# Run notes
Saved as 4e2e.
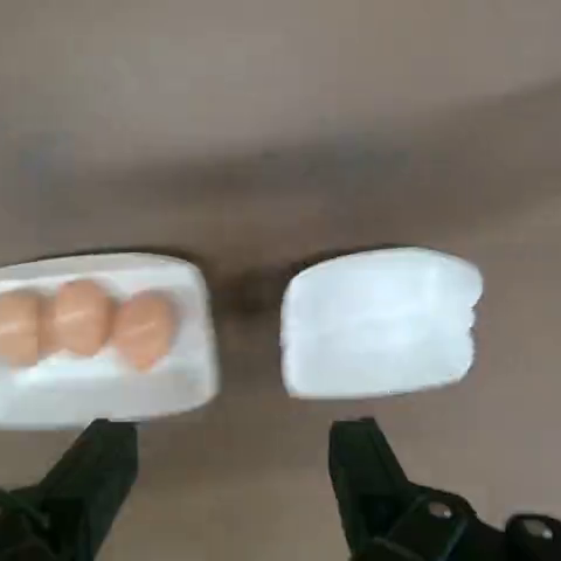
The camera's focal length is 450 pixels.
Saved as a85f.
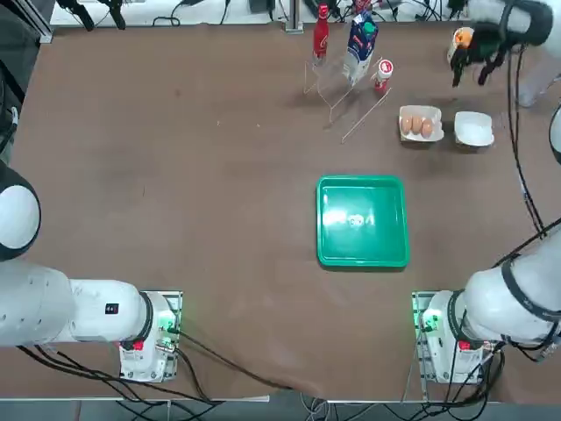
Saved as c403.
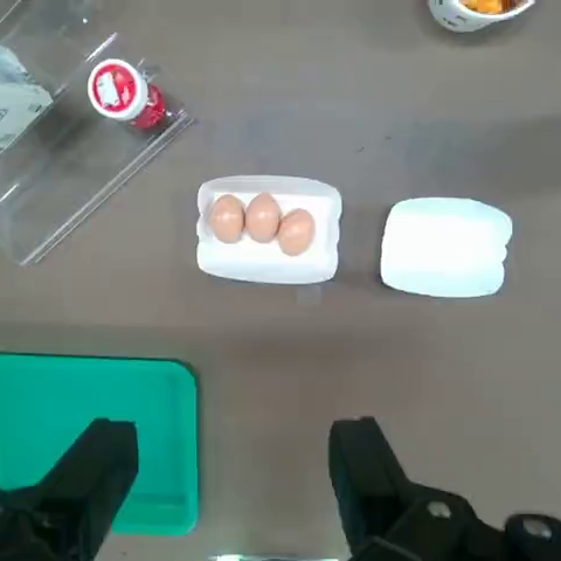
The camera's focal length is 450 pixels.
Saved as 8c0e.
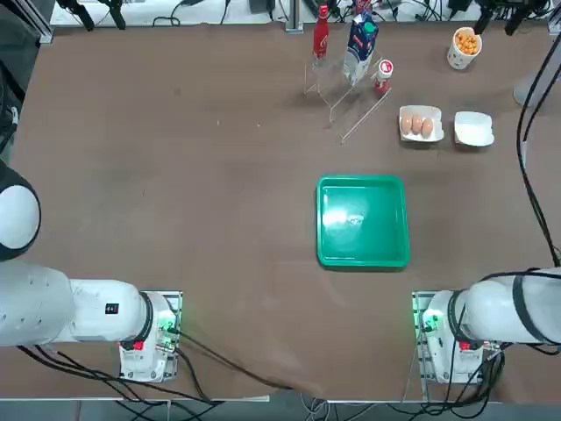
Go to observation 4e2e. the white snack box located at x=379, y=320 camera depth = 338 mm
